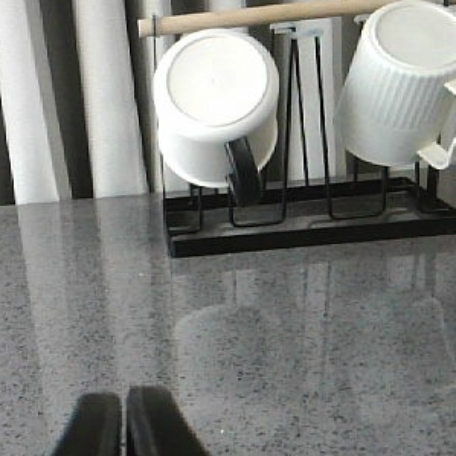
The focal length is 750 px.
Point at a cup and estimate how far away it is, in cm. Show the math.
Location: (415, 51)
Opposite edges: (394, 165), (446, 8)
Size in pixels = √((446 - 394)² + (165 - 8)²) = 165 px
Real size ≈ 11.6 cm
Distance = focal length × real size / size in pixels = 750 × 11.6 / 165 = 52.7 cm
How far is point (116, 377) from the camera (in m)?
0.41
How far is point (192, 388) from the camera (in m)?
0.39
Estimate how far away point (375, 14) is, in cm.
53.8
